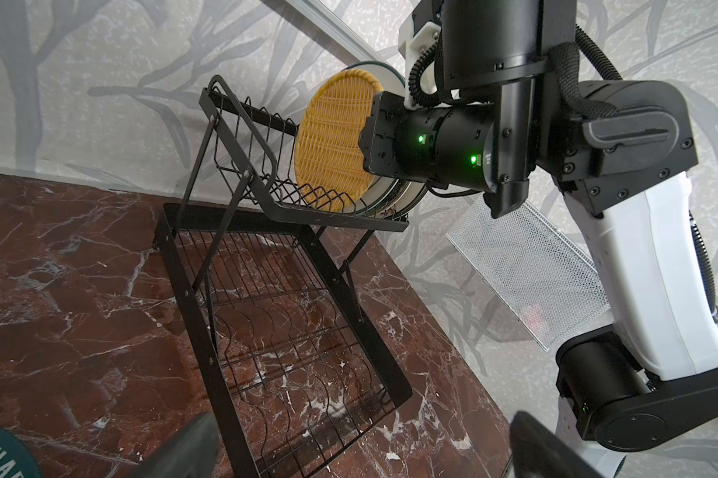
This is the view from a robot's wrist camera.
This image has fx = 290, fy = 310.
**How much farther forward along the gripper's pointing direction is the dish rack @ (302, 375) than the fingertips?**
11.0 inches

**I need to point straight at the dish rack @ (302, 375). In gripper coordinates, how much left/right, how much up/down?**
3.8 inches left, then 11.0 inches down

